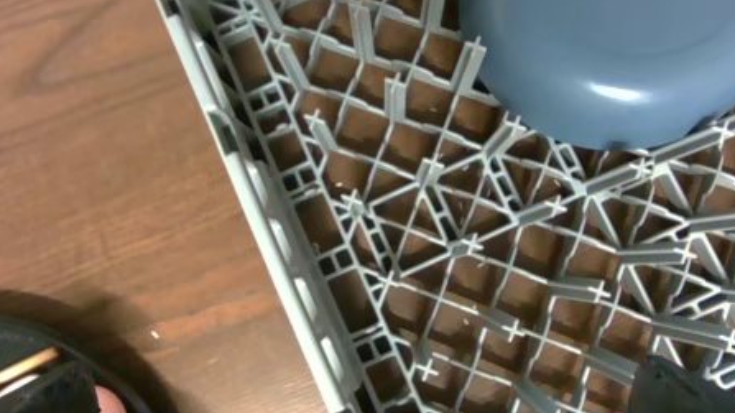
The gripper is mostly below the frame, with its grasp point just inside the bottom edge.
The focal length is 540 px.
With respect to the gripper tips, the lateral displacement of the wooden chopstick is 10.0in to the left.
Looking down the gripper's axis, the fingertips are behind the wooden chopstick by 9.3in.
